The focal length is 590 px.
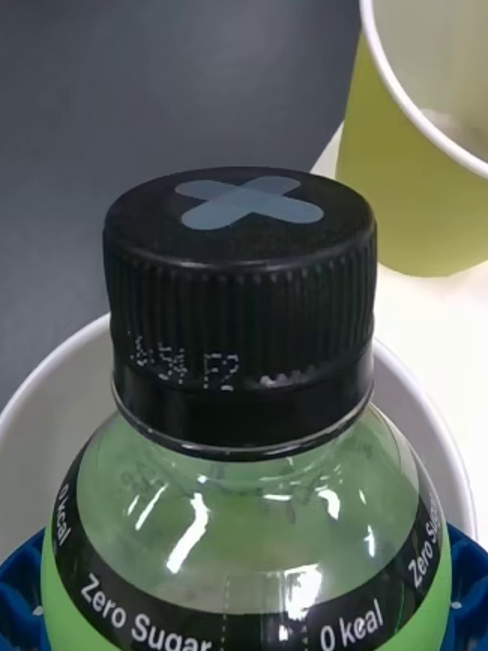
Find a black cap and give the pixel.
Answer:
(244,291)

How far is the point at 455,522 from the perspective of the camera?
0.247 m

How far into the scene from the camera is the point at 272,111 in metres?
1.348

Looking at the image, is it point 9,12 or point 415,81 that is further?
point 9,12

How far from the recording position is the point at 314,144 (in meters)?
1.337

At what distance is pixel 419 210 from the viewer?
1.166 feet

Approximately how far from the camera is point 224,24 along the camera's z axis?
1.385 metres

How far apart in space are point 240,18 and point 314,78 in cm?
23.1

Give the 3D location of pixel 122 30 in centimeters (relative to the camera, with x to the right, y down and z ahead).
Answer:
(-28.6, -69.4, 137.9)

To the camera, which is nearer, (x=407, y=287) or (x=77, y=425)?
(x=77, y=425)

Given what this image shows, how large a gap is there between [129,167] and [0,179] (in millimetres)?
286

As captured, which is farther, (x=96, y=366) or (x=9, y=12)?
(x=9, y=12)

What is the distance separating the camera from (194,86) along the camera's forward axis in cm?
135.5

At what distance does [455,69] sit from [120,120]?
1.028 metres

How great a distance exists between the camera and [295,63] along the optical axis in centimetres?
137.0

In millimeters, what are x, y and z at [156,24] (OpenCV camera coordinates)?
(-205, -710, 1383)

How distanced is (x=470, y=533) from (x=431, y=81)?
1.196ft

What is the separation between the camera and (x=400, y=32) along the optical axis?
38.7 centimetres
